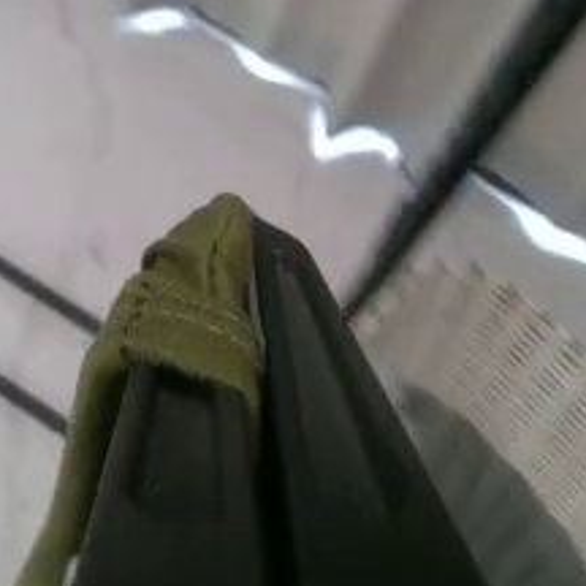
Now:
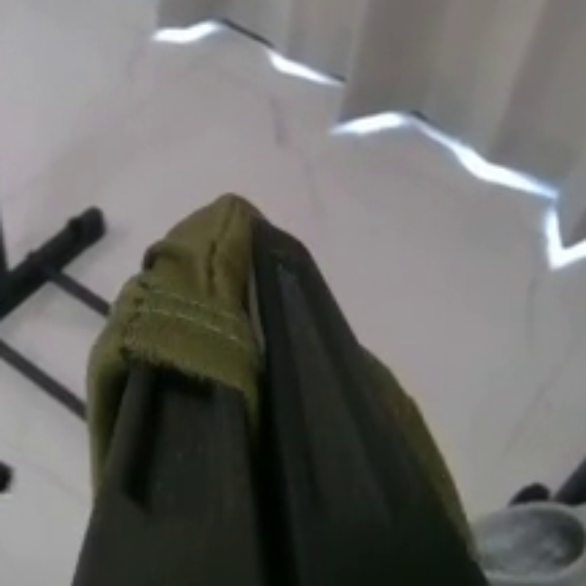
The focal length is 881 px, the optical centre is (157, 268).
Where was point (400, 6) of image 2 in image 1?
out of view
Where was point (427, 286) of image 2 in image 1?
[203, 175]
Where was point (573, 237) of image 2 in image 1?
[334, 131]
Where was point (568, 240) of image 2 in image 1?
[330, 135]
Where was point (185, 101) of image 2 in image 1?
out of view
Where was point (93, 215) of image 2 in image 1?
out of view
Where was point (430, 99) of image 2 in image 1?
out of view
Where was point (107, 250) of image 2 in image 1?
out of view
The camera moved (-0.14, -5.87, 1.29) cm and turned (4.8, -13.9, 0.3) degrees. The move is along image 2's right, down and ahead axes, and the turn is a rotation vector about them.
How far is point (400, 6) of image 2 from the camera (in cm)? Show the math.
Same point in image 1: out of view, so can't triangulate
Depth by eye ≈ 136.9 cm
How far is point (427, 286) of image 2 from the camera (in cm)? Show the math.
Same point in image 1: (203, 175)
Lens distortion: small
Without the rotation = (203, 175) rotated by (-4.8, 13.9, -0.3) degrees = (423, 246)
Disparity in y = 246 - 286 = -40 px
Pixels from centre = 246 - 268 = -22 px
Depth = (focal length · move down - pixels from centre · move ahead) / disparity = (881 · (-5.87) - (-22) · 1.29) / (-40) = (-5171.47 - (-28.38)) / (-40) = -5143.09 / (-40) = 128.6 cm
